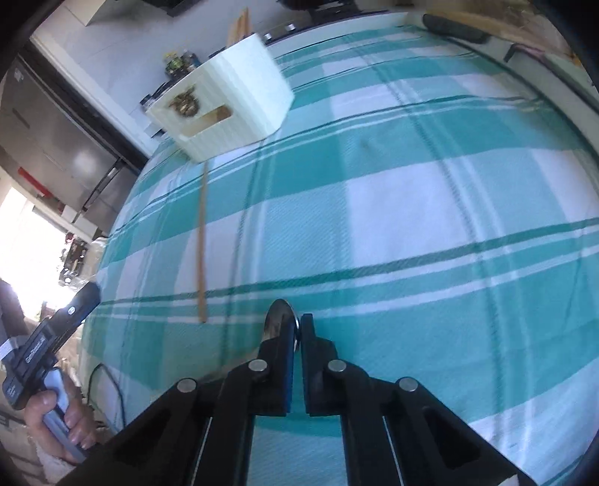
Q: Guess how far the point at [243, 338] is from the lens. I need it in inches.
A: 5.8
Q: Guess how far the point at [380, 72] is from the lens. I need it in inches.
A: 9.3
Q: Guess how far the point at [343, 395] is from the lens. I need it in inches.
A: 2.6
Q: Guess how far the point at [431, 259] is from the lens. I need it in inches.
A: 4.6
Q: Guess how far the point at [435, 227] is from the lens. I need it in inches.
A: 4.9
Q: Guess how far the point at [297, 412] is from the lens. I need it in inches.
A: 4.3
